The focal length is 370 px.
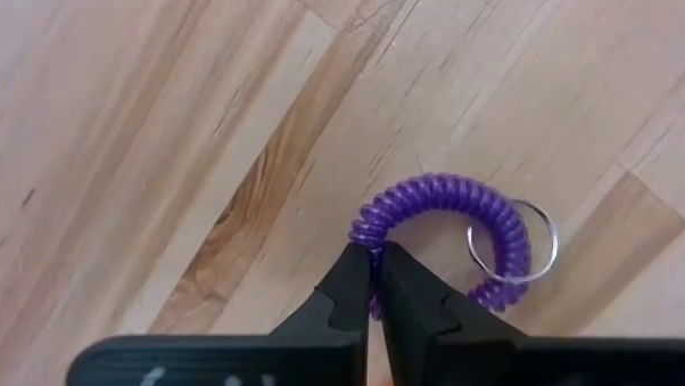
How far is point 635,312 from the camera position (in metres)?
0.112

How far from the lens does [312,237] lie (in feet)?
0.327

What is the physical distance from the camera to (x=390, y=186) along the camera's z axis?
0.098 meters

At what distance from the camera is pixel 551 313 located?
11.0 centimetres

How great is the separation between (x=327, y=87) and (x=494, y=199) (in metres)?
0.051

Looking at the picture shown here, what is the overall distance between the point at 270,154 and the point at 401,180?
0.035 meters

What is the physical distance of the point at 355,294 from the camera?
0.071m

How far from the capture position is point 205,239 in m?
0.098

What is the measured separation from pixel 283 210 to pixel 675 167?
4.30 inches

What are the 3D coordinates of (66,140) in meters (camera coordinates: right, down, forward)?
(-0.067, -0.013, 0.090)

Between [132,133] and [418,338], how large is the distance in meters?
0.081

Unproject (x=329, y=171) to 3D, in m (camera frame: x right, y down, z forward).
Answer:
(-0.003, -0.006, 0.096)

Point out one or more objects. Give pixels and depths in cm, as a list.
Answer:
- purple spring keychain [455,223]: 10.1 cm

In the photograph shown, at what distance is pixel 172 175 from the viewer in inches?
3.67

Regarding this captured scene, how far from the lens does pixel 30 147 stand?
0.293 ft
